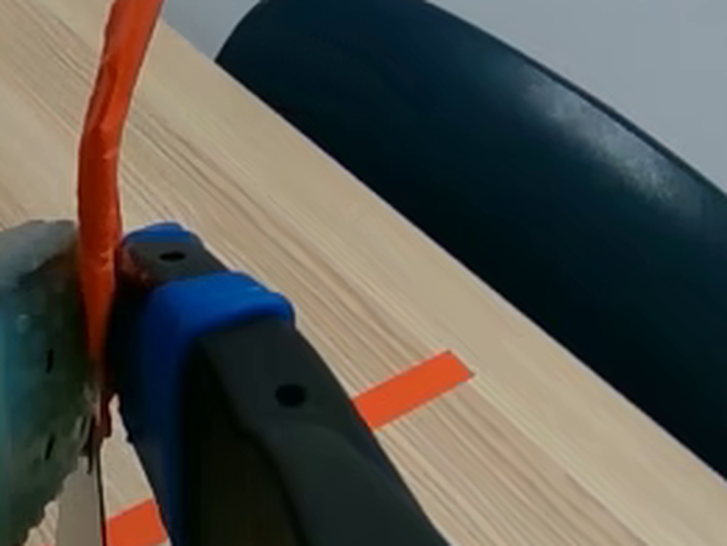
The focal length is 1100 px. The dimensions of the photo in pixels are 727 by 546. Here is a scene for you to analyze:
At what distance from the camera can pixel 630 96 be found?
116.3cm

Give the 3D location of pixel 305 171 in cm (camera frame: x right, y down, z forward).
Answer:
(-3.6, -6.1, 65.7)

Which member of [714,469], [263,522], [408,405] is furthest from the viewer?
[714,469]

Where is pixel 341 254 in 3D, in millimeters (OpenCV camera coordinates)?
(-14, -10, 607)

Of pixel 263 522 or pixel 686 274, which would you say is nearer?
pixel 263 522

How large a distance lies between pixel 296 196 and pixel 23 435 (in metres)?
0.533

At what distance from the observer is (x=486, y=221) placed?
2.193ft

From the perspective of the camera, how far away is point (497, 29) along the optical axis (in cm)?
108.1

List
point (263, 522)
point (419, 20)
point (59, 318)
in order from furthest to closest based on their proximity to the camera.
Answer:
point (419, 20) → point (59, 318) → point (263, 522)

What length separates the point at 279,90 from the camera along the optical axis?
0.718 metres

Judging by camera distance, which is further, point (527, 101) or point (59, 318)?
point (527, 101)

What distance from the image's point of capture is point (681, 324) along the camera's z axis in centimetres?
61.1

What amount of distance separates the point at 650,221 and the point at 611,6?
51.3 cm

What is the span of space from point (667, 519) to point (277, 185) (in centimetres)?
27.4

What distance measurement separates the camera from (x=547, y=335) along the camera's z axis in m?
0.643

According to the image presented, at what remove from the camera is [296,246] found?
60.3 centimetres

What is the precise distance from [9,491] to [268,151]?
0.563 meters

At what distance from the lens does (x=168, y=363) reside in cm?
10.5

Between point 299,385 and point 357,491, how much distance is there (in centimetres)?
1.7

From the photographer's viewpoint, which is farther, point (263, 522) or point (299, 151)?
point (299, 151)

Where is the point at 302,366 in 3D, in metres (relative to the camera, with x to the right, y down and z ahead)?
(-0.006, 0.008, 0.095)

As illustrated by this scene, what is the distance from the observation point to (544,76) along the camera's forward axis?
67.5cm

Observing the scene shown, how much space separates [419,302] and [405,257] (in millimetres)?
36
